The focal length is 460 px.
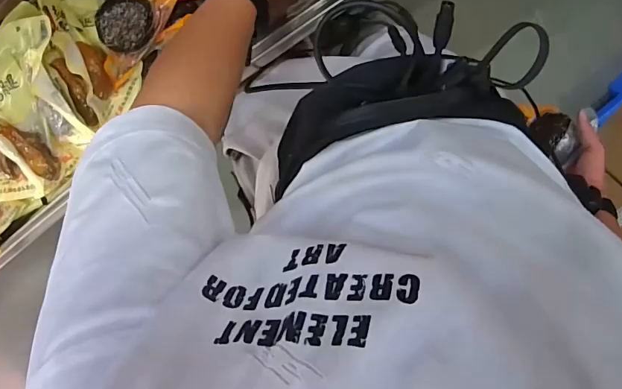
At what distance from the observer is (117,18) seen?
51.5cm

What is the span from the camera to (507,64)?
1.44 meters

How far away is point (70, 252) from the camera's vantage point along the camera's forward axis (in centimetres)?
23.8

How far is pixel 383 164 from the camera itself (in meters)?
0.32

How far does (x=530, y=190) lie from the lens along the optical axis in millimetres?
259

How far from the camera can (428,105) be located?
0.33 meters

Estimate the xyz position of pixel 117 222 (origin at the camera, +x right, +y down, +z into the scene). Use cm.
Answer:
(-10.8, 1.8, 24.3)

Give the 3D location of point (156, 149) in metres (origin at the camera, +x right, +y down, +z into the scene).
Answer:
(-0.099, -0.028, 0.281)

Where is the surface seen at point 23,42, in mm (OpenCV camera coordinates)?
(-372, -188, 483)

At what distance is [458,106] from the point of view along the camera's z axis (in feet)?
1.10

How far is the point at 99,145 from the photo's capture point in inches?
11.48

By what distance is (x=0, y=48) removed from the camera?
1.616 ft
